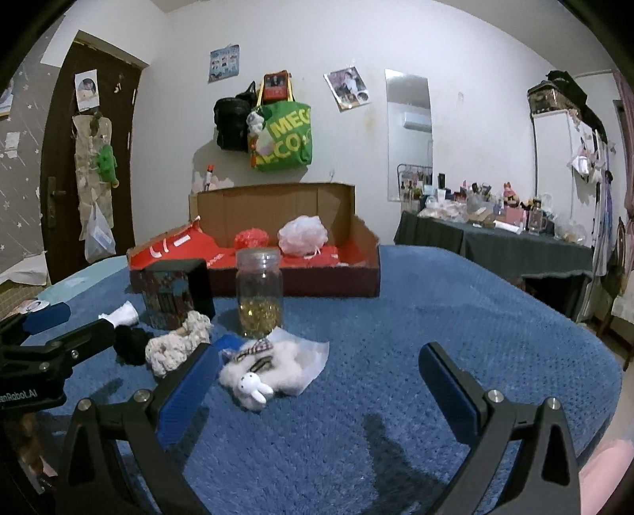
- sensor-to-spot at (298, 163) distance (cm): 116.9
- the spot at (370, 216) distance from lens (cm): 137.3
- far object the spot at (518, 301) vs the spot at (201, 210): spot at (201, 210)
